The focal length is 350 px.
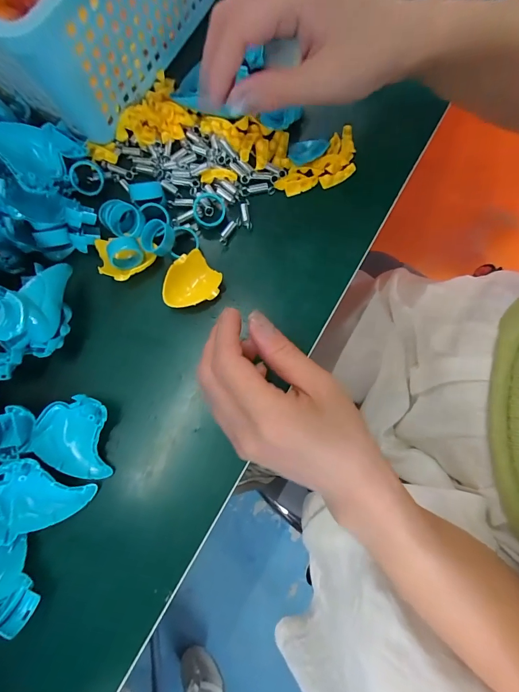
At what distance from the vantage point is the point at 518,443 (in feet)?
0.96

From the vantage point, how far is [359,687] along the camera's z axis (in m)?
0.26

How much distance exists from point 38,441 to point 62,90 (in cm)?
24.5

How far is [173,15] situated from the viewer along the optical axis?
284 mm

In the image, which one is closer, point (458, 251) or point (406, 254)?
point (458, 251)

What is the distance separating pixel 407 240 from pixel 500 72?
0.58 meters

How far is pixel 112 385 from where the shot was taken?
265 mm

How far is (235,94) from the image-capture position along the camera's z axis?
0.692 ft

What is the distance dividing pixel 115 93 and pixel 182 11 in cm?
10.4

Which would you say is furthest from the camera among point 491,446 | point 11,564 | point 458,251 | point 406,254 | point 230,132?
point 406,254

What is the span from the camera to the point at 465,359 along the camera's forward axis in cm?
35.4

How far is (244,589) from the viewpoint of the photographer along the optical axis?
0.92m

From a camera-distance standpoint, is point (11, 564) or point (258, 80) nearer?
point (258, 80)

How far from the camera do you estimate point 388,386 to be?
1.347ft

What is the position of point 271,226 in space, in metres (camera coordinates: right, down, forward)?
(0.010, -0.098, 0.283)

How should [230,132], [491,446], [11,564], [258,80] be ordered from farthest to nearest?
1. [491,446]
2. [230,132]
3. [11,564]
4. [258,80]

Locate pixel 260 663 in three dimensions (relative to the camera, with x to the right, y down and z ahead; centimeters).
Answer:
(0.3, 77.4, 84.4)

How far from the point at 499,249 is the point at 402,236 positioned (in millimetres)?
217

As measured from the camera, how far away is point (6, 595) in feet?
0.74

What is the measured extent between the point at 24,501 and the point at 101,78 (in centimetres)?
30.0

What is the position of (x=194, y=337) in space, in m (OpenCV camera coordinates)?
(-0.050, -0.006, 0.268)

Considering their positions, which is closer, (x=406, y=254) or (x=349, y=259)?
(x=349, y=259)

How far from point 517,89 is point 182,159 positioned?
0.25 meters
